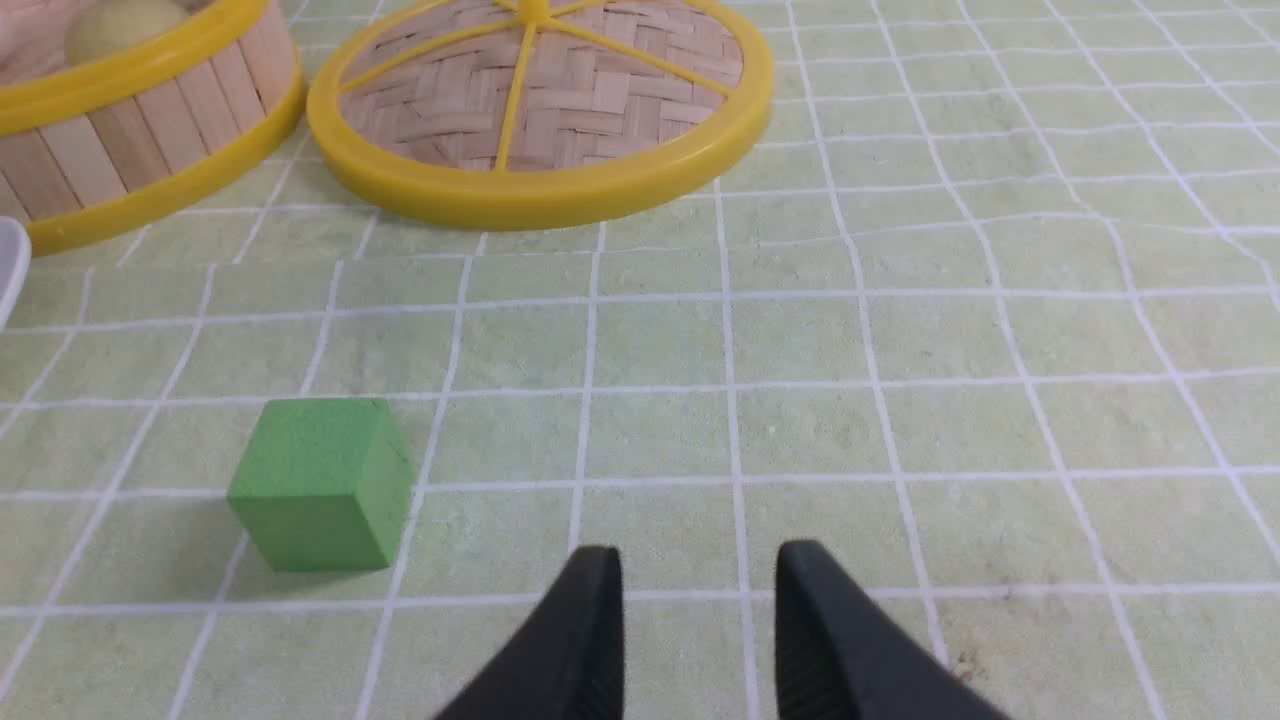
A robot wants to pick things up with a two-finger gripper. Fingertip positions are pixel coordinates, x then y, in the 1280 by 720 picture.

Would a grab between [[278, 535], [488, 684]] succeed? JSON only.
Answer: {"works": false, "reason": "finger_hits_object"}

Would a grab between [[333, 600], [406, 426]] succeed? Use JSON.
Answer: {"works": true}

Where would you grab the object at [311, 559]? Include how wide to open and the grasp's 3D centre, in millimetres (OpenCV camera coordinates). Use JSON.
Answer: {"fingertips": [[257, 616], [424, 421]], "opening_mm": 75, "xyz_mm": [-90, 38, 262]}

